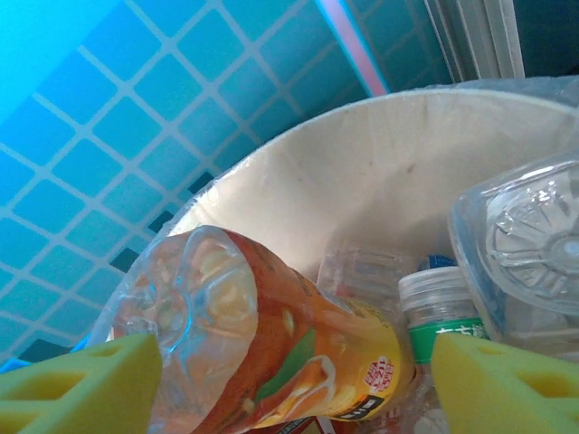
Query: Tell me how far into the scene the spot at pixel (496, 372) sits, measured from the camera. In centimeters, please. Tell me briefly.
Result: The distance from the camera to the spot at pixel (496, 372) is 6.8 cm.
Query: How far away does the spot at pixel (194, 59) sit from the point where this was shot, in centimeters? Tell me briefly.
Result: The estimated depth of the spot at pixel (194, 59) from the camera is 21.9 cm.
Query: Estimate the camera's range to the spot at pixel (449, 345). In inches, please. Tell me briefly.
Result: Along the camera's viewing axis, the spot at pixel (449, 345) is 3.2 in out.
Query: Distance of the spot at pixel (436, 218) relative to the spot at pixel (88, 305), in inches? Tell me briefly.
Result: Going straight from the spot at pixel (88, 305) to the spot at pixel (436, 218) covers 10.8 in.
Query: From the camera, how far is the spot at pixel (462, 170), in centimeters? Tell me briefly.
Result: The spot at pixel (462, 170) is at a depth of 18.6 cm.
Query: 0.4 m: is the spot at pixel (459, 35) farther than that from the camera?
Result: No
